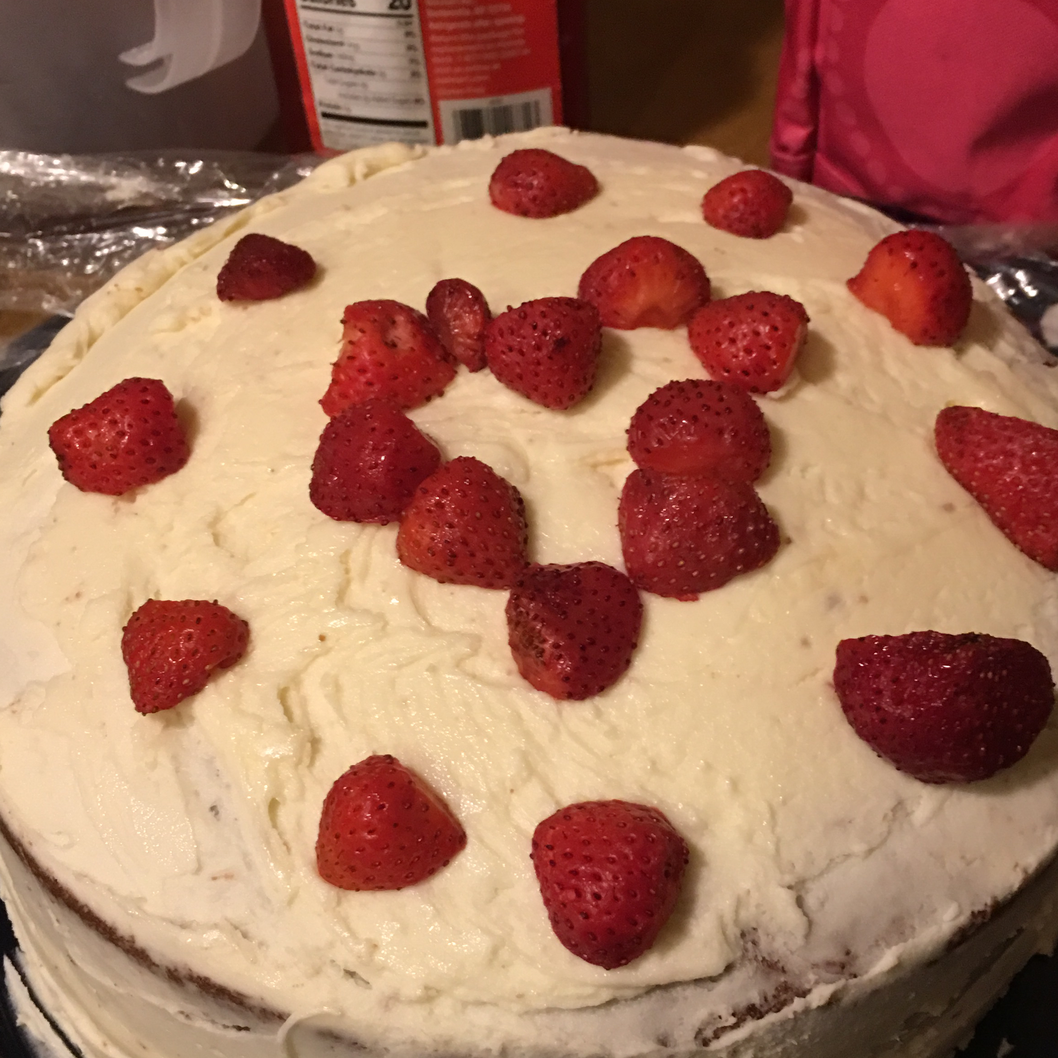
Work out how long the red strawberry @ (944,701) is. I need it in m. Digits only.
0.038
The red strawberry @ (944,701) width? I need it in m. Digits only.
0.026
